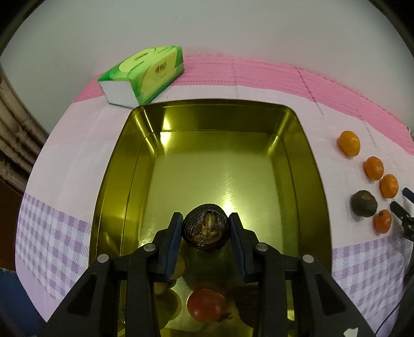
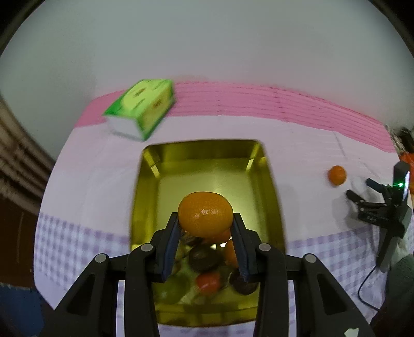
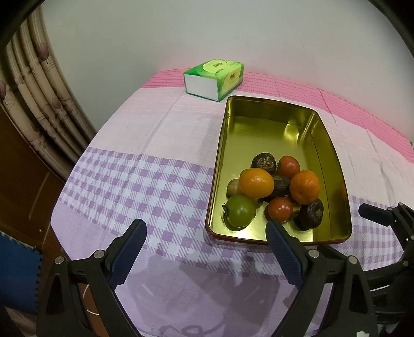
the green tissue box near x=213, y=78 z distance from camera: 0.284 metres
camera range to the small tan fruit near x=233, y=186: 0.191 metres
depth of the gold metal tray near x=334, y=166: 0.178 metres
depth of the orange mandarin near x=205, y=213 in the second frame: 0.108 metres
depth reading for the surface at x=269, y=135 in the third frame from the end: 0.180 metres
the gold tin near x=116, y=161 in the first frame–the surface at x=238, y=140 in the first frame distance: 0.132 metres
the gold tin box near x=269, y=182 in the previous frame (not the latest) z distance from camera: 0.202 metres
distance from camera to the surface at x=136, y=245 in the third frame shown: 0.088 metres
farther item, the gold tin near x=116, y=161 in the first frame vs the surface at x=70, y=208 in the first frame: the surface at x=70, y=208 in the first frame
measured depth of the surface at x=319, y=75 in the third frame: 0.334 metres
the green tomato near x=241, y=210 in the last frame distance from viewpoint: 0.165 metres
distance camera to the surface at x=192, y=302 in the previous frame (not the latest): 0.161 metres
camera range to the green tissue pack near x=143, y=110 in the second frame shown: 0.246 metres
